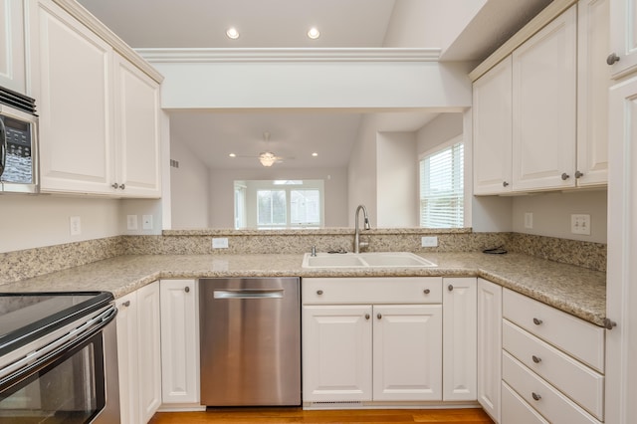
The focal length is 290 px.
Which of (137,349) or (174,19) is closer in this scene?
(137,349)

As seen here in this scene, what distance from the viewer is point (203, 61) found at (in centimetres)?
210

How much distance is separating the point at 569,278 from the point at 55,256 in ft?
8.61

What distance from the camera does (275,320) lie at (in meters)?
1.66

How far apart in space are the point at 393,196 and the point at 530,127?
97.7 inches

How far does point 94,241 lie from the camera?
6.18ft

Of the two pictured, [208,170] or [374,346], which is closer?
[374,346]

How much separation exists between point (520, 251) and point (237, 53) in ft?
8.03

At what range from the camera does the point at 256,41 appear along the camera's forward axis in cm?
376

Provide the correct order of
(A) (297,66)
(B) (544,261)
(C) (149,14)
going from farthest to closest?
(C) (149,14) > (A) (297,66) > (B) (544,261)

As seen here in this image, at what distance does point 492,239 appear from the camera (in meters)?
2.18

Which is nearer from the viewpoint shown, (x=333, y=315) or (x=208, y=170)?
(x=333, y=315)

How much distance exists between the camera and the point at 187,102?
212 centimetres

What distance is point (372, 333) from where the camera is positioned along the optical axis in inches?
65.7

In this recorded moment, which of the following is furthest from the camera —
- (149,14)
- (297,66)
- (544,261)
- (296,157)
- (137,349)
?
(296,157)

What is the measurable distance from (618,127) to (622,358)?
0.68 metres

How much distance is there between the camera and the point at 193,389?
168cm

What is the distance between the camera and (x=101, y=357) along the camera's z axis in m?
1.13

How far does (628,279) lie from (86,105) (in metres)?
2.23

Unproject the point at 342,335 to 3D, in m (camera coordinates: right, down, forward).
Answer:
(0.14, 0.70, 1.67)

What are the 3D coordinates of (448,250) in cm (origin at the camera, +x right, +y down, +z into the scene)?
(97, 29, 221)

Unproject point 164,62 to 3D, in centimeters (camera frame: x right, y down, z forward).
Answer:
(-110, -107, 210)

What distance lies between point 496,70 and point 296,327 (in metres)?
1.98
